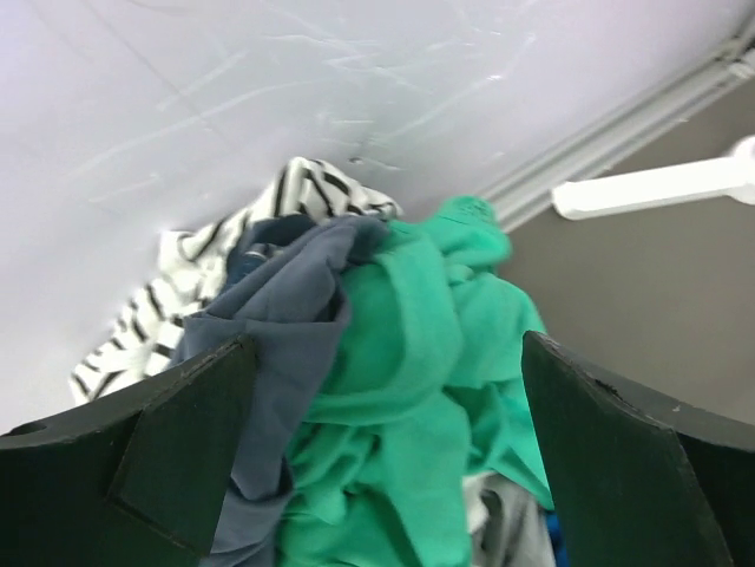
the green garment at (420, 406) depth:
18.8 cm
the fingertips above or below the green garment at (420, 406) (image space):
above
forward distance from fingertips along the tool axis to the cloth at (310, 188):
14.2 cm
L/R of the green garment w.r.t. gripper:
right
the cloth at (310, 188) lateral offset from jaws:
left 4.6 cm
